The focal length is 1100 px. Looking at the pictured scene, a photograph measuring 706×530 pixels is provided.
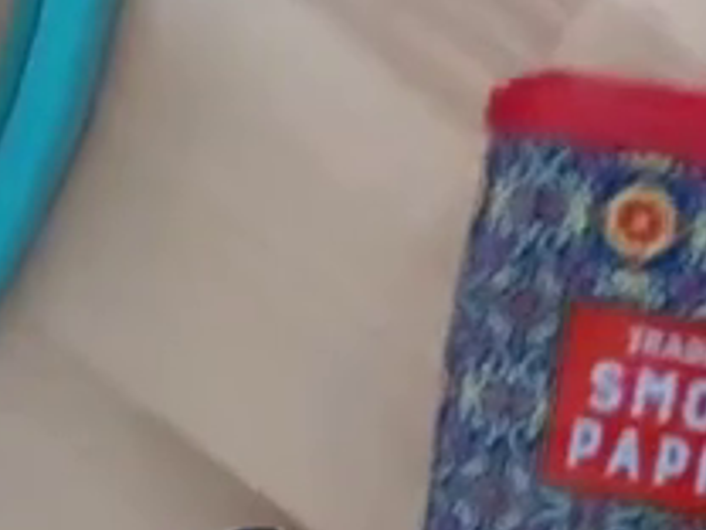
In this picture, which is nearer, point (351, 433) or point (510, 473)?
point (510, 473)

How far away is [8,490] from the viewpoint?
0.638 ft

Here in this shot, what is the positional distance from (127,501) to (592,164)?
0.109 m

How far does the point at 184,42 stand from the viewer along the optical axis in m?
0.184

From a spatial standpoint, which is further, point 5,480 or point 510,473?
point 5,480

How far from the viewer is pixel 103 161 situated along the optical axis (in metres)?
0.189

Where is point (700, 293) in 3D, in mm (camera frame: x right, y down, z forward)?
(36, 3, 111)

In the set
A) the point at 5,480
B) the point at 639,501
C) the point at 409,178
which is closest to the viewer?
the point at 639,501

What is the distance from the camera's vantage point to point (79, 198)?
0.190 meters

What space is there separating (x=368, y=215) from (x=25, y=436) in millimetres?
70

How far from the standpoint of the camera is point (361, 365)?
0.577 ft

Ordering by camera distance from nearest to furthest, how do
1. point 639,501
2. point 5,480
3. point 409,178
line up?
point 639,501 → point 409,178 → point 5,480

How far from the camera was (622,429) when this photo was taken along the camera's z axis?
11.2 cm

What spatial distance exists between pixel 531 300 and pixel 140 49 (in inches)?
3.76

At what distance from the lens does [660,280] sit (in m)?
0.111

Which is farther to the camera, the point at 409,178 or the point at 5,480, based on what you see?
the point at 5,480

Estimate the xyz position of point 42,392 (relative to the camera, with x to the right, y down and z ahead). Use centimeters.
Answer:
(-5.1, 2.2, 19.2)

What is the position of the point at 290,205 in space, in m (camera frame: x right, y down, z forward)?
(-0.009, -0.009, 0.179)

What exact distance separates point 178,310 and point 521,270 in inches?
3.27

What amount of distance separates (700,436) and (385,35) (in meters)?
0.089

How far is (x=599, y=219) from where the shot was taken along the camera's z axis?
11.3 cm

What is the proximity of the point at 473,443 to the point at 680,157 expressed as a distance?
37 mm

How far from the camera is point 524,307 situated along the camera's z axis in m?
0.116
